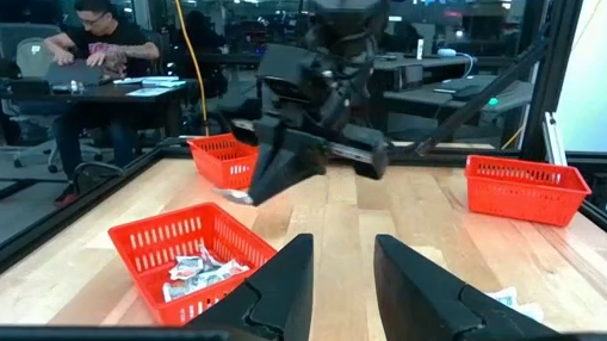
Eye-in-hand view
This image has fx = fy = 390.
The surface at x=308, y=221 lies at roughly 53 centimeters from the camera.
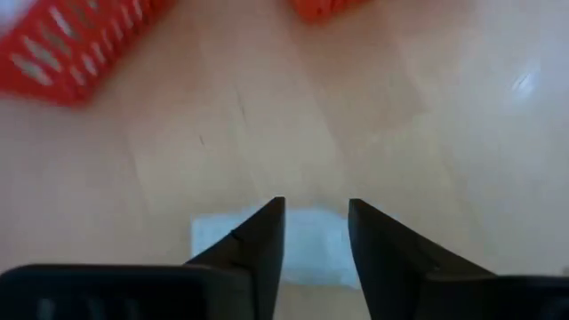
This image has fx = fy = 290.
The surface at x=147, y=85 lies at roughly 15 centimeters from the camera.
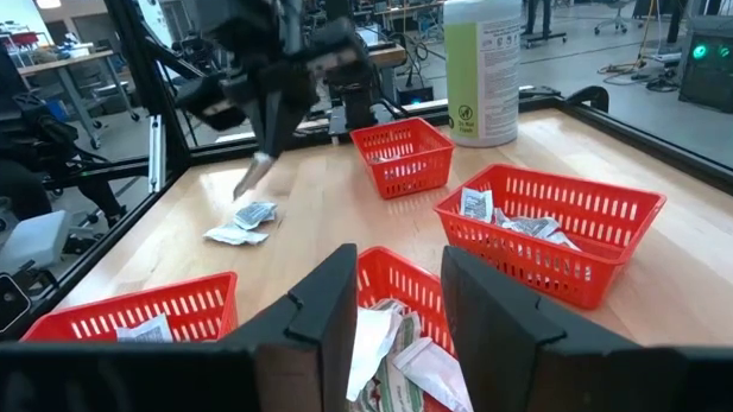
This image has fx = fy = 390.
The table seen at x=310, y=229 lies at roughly 46 centimeters from the camera.
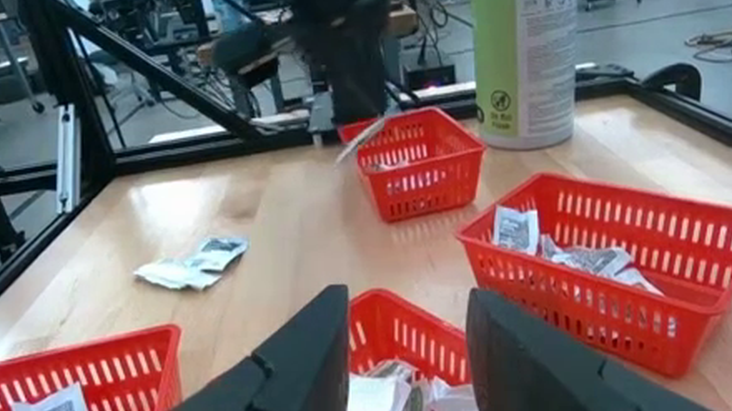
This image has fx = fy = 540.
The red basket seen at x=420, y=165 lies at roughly 48 centimeters from the camera.
